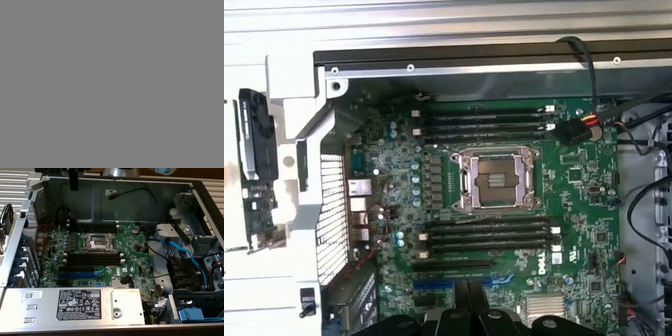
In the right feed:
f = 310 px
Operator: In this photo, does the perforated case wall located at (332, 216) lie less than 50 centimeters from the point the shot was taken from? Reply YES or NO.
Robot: YES
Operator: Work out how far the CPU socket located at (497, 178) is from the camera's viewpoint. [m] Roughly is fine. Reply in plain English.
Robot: The range from the camera to the CPU socket located at (497, 178) is 0.36 meters.
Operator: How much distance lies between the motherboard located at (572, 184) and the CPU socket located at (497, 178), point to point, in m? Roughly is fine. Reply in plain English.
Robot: The real-world distance between the motherboard located at (572, 184) and the CPU socket located at (497, 178) is approximately 0.09 meters.
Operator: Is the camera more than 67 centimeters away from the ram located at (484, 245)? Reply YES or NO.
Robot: NO
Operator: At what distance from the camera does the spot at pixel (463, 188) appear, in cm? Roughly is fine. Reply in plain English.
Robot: The distance from the camera to the spot at pixel (463, 188) is 36 centimeters.
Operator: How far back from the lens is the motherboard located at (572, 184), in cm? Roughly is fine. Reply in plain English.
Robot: The camera sees the motherboard located at (572, 184) at a depth of 36 centimeters.
